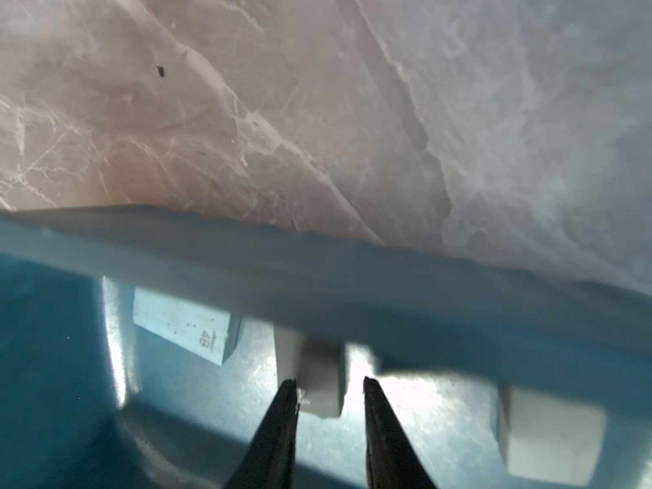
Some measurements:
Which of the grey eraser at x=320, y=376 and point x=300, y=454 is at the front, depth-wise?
The grey eraser at x=320, y=376.
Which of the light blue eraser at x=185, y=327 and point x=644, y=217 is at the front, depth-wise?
Point x=644, y=217.
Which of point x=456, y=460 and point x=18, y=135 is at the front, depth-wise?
Point x=456, y=460.
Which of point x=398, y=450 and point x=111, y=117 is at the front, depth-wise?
Point x=398, y=450.
